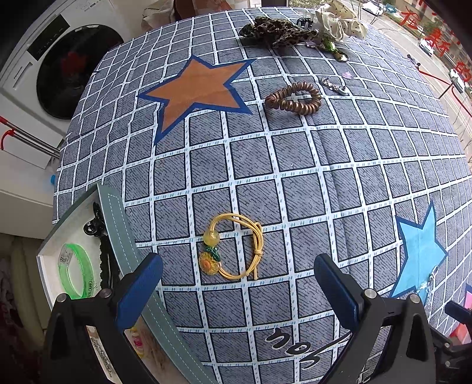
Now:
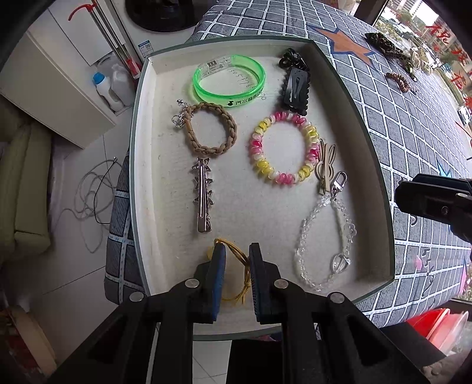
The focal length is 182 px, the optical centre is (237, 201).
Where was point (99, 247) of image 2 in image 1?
hidden
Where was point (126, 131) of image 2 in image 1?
hidden
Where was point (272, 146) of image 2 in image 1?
hidden
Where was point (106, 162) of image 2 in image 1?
hidden
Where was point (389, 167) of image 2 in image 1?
[246, 328]
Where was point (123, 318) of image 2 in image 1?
on the gripper
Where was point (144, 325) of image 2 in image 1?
on the gripper
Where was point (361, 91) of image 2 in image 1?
[192, 209]
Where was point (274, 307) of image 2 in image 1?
on the gripper
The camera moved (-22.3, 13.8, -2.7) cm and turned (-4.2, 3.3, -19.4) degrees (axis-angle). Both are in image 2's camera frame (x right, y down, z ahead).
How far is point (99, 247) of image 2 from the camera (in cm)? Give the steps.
Match in image 1: hidden, so can't triangulate
Depth ~ 68.8 cm
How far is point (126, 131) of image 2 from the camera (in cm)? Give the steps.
Match in image 1: hidden, so can't triangulate
Depth ~ 77.5 cm
